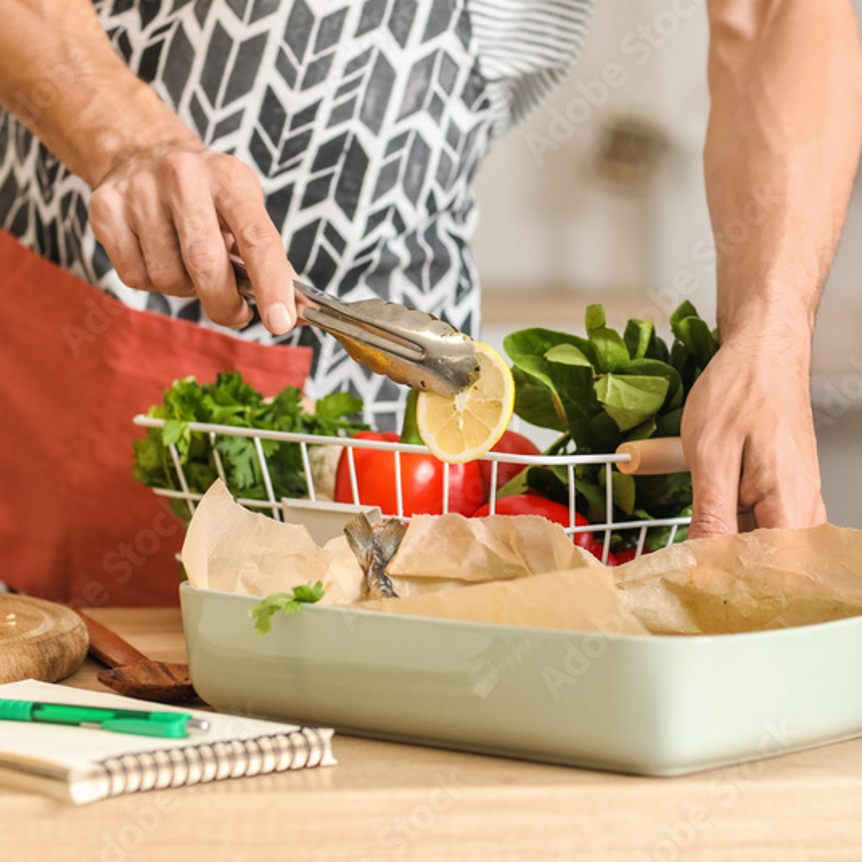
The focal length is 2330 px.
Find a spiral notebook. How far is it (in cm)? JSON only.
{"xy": [52, 743], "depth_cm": 113.8}
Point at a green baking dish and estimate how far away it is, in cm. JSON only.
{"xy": [552, 685], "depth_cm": 113.2}
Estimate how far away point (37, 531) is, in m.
1.772
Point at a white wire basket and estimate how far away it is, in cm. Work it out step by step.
Pixel: (356, 502)
Opposite edges: (134, 420), (689, 517)
Span in the image = √((689 - 134)² + (517 - 420)²) = 563 px
True span ≈ 34.7 cm
Depth = focal length × true span / span in the image = 2330 × 34.7 / 563 = 143.6 cm
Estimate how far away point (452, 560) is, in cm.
128.0
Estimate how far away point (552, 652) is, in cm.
112.7
